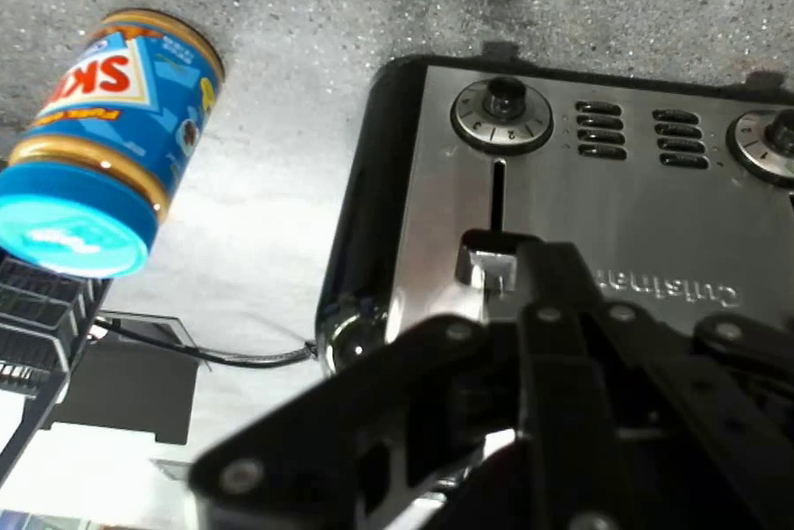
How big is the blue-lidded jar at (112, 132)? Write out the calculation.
Actual span ≈ 14.5 cm
Edges: (47, 268), (168, 16)
Span in pixels = √((168 − 47)² + (268 − 16)²) = 280 px
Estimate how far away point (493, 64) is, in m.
0.361
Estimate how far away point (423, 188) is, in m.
0.298
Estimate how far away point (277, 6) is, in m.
0.343
